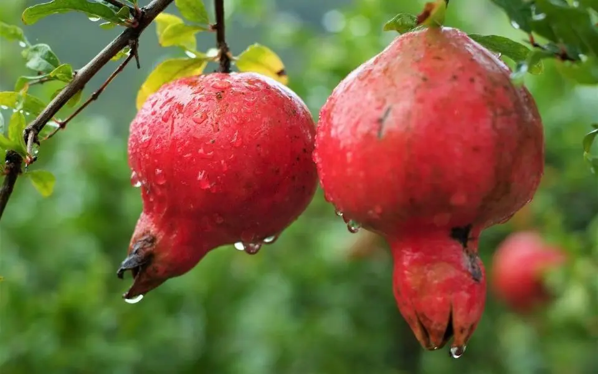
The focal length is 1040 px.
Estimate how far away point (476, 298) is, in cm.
32.0
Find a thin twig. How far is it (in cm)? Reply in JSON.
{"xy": [97, 93], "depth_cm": 38.4}
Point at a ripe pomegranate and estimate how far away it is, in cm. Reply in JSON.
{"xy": [431, 169], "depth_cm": 31.1}
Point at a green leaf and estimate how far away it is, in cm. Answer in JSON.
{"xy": [507, 49], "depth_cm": 34.6}
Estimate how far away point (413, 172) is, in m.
0.311
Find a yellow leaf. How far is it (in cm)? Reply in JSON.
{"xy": [169, 75], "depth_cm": 40.6}
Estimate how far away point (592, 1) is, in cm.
29.6
